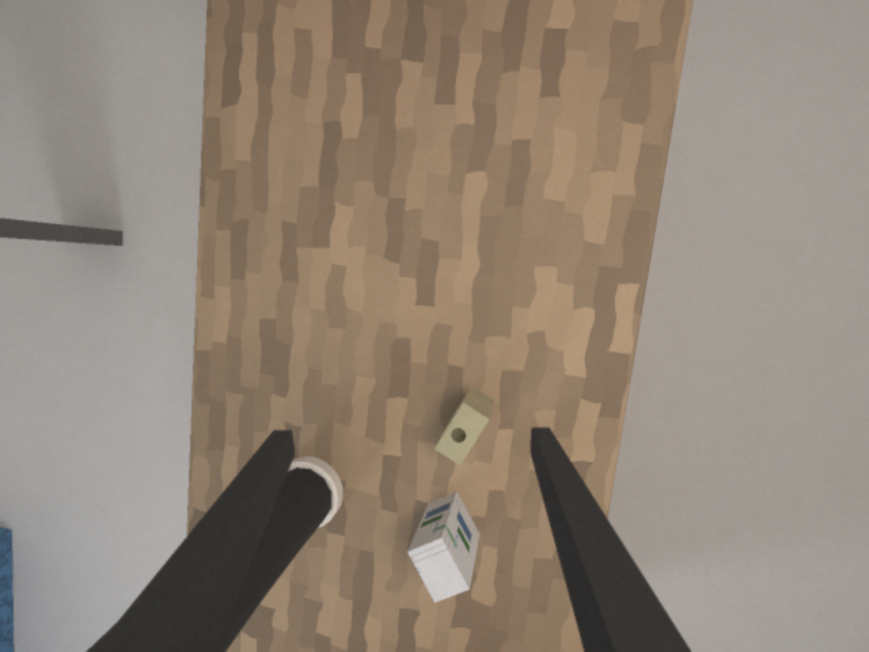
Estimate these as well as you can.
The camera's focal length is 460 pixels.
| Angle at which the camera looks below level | 77 degrees |
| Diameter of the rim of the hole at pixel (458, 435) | 0.6 inches |
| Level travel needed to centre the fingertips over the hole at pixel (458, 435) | 4.5 inches |
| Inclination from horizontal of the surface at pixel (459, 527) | 90 degrees |
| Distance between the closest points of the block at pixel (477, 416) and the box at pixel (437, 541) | 2.6 inches |
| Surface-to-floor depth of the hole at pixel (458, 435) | 0.9 inches |
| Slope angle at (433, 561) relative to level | 0 degrees |
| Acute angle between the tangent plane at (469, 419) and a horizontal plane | 0 degrees |
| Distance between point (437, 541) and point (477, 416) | 5.2 inches |
